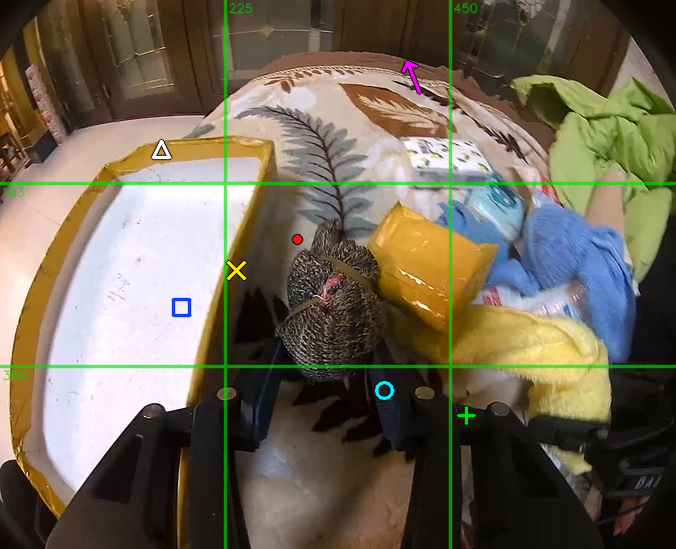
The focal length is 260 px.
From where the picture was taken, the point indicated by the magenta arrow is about 33.8 cm away.
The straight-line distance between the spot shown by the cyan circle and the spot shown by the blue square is 12.7 cm.
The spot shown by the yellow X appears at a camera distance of 11.8 cm.
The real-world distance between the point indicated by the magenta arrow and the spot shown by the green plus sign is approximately 52.6 cm.
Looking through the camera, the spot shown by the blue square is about 14.5 cm away.
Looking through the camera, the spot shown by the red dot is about 17.2 cm away.
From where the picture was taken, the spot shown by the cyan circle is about 8.7 cm away.
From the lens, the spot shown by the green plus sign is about 6.8 cm away.
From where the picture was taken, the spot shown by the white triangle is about 15.6 cm away.
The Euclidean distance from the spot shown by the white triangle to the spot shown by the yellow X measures 13.5 cm.
